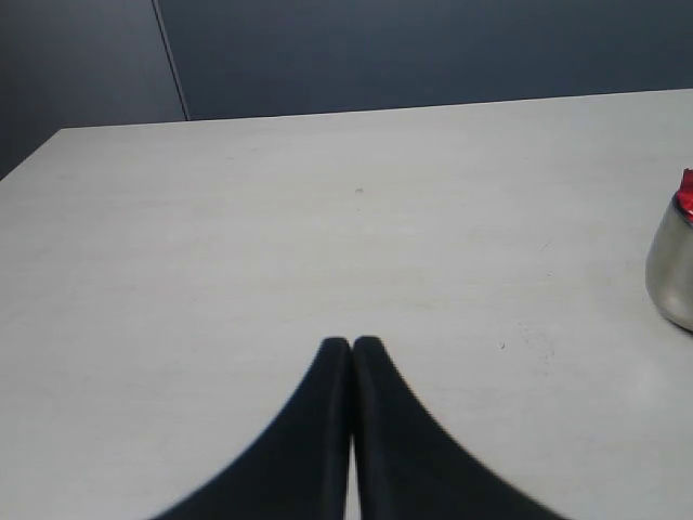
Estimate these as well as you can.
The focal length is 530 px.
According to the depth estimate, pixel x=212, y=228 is 19.9 inches from the camera.
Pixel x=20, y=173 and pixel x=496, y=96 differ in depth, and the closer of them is pixel x=20, y=173.
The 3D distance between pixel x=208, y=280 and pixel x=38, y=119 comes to 28.3 inches.
